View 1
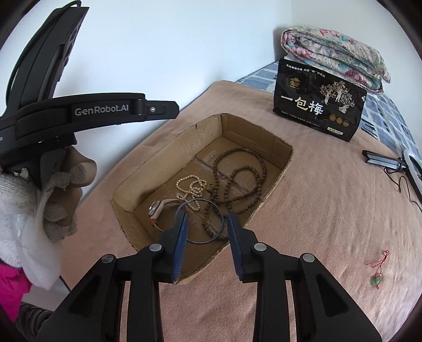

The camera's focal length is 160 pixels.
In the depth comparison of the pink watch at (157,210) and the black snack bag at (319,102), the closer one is the pink watch.
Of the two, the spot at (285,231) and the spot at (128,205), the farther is the spot at (128,205).
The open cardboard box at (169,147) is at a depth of 10.6 in.
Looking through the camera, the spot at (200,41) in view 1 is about 14.5 in away.
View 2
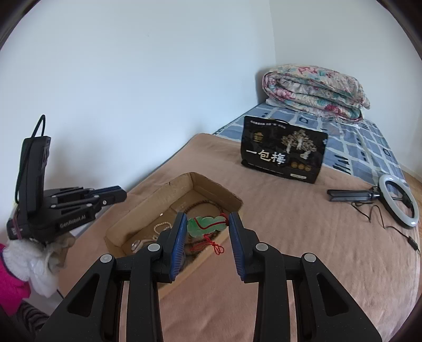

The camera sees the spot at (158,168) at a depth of 21.5 in.
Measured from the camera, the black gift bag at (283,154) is 15.7 in away.
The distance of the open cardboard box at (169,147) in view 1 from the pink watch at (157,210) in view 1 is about 4.2 in.
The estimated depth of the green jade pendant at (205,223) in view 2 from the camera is 4.9 in.
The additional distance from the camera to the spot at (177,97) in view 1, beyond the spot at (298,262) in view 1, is 14.1 in.
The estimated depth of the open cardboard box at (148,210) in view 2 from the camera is 13.6 in.
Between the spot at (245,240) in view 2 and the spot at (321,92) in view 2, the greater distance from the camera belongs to the spot at (321,92) in view 2.
